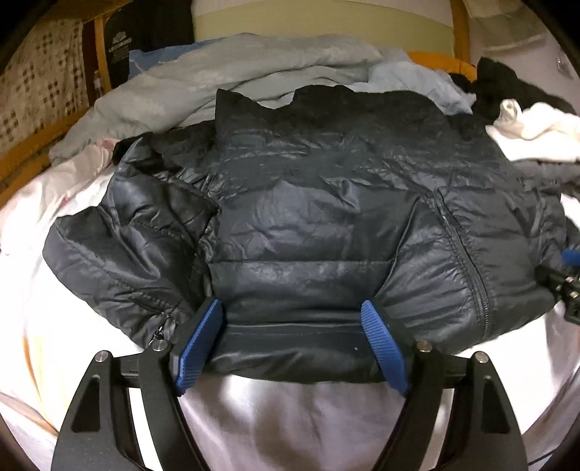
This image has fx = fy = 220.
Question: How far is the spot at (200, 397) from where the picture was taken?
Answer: The spot at (200, 397) sits about 8.1 cm away.

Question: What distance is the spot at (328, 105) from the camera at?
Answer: Estimated at 40.8 cm.

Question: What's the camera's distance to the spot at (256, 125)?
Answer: The depth is 29.1 cm.

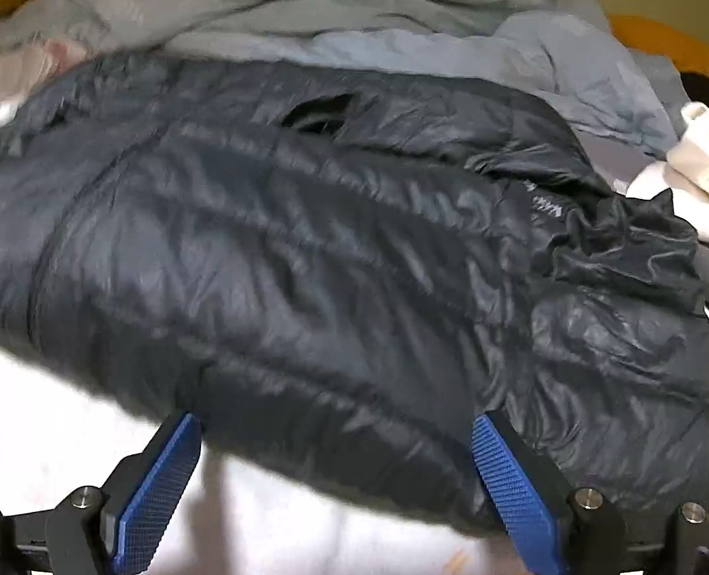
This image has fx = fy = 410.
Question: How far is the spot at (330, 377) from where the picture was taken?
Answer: The spot at (330, 377) sits about 11.6 cm away.

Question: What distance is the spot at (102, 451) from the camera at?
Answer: Estimated at 12.4 cm.

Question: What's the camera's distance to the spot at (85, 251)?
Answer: The depth is 12.2 cm.

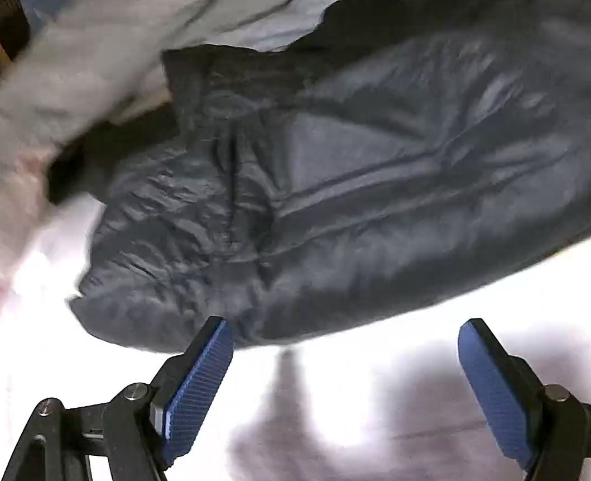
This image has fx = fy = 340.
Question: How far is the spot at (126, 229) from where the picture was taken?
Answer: The spot at (126, 229) sits about 17.2 cm away.

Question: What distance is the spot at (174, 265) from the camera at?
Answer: Estimated at 15.5 cm.

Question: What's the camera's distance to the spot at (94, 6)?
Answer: The depth is 47.7 cm.

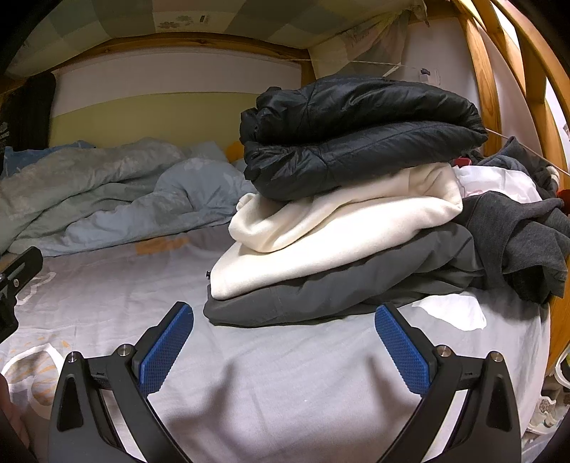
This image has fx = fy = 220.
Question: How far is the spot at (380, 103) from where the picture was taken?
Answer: The spot at (380, 103) sits about 15.4 cm away.

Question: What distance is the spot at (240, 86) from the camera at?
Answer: Estimated at 93.2 cm.

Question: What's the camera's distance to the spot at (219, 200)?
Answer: The depth is 56.7 cm.

